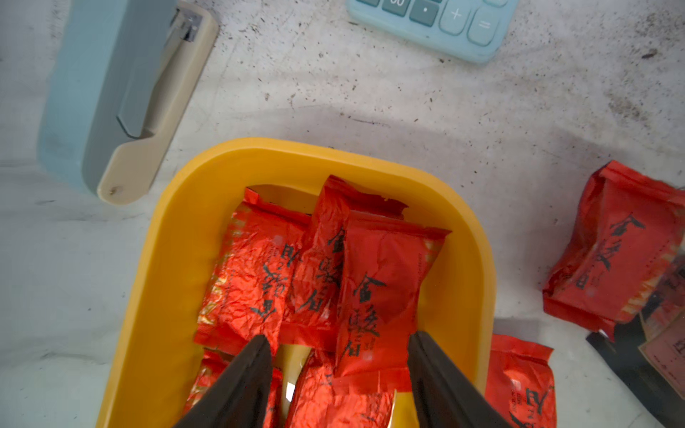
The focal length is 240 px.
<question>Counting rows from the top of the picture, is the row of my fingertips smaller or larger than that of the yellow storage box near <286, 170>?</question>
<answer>larger</answer>
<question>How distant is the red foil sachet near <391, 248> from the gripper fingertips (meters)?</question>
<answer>0.05 m</answer>
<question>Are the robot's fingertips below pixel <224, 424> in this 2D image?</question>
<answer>no</answer>
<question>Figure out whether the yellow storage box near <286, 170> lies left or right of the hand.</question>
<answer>left</answer>
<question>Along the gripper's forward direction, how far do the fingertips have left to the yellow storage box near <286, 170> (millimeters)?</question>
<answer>74 mm</answer>
